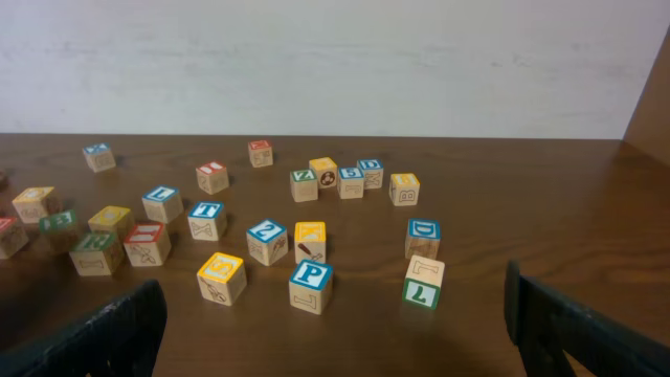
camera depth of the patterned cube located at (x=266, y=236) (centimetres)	33.3
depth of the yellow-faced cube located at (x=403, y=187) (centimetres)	42.7
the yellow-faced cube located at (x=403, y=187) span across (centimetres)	3.7
